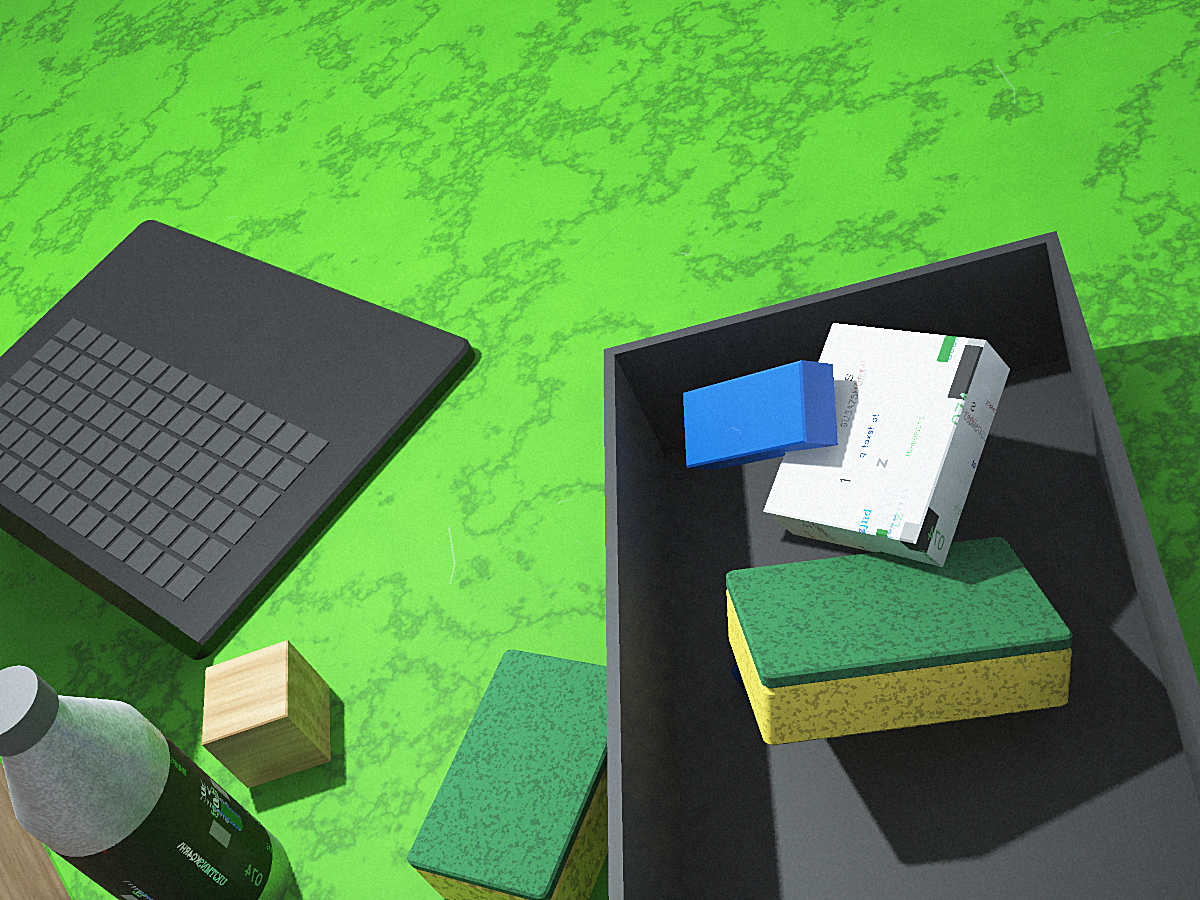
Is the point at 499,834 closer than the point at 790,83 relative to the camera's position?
Yes

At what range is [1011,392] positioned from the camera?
68.3 centimetres

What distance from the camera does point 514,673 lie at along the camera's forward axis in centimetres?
63.8

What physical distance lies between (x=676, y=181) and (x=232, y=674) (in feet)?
1.229

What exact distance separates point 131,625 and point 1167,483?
507mm

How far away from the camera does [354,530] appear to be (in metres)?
0.776

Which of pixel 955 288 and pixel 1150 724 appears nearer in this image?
pixel 1150 724

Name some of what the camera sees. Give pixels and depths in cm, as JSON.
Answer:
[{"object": "laptop", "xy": [202, 425], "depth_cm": 85.3}]

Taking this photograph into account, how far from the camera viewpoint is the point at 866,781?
23.08 inches

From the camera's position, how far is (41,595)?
82.8cm

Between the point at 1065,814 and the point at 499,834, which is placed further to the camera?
the point at 499,834

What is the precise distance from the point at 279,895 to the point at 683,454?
0.268 m

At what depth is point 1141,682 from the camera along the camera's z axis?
0.573 metres

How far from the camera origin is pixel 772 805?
594 mm

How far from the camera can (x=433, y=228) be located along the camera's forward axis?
919 mm

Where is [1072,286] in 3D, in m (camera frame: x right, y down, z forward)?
(0.189, -0.066, 0.613)

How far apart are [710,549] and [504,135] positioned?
37.9 cm

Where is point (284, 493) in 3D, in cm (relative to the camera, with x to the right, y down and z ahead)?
(-16.4, 2.3, 79.5)
